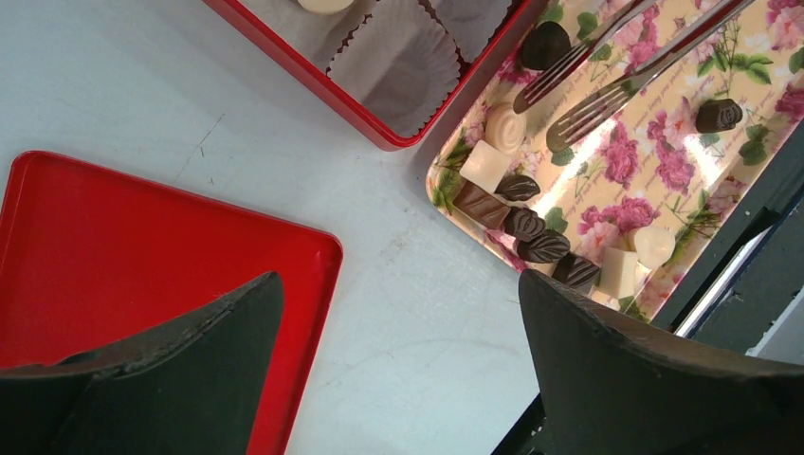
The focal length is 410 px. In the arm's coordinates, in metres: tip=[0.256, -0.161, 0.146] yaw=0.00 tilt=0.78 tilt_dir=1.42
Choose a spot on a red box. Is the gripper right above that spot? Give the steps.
Red box: pixel (358, 111)
Going straight down, the gripper lands at: (372, 231)
Error right in the image ≈ -0.010 m
Error up in the image ≈ 0.072 m
Image right, in the arm's axes = (cos(yaw), sin(yaw)) = (cos(0.00), sin(0.00)) = (1.000, 0.000)
Image up, in the arm's axes = (-sin(yaw), cos(yaw)) = (0.000, 1.000)
Move = error right × image right + error up × image up = -0.010 × (1.000, 0.000) + 0.072 × (0.000, 1.000) = (-0.010, 0.072) m
New position = tip + move = (0.256, -0.161) + (-0.010, 0.072) = (0.246, -0.089) m
Distance to move = √((-0.010)² + 0.072²) = 0.073 m
Lined up (within 0.02 m)? 0.073 ≥ 0.02, so no
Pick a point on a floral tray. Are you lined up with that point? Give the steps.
Floral tray: pixel (648, 172)
Going straight down, the gripper lands at: (372, 231)
Error right in the image ≈ 0.212 m
Error up in the image ≈ 0.041 m
Image right, in the arm's axes = (cos(yaw), sin(yaw)) = (cos(0.00), sin(0.00)) = (1.000, 0.000)
Image up, in the arm's axes = (-sin(yaw), cos(yaw)) = (0.000, 1.000)
Move = error right × image right + error up × image up = 0.212 × (1.000, 0.000) + 0.041 × (0.000, 1.000) = (0.212, 0.041) m
New position = tip + move = (0.256, -0.161) + (0.212, 0.041) = (0.468, -0.120) m
Distance to move = √(0.212² + 0.041²) = 0.216 m
Lined up (within 0.02 m)? 0.216 ≥ 0.02, so no
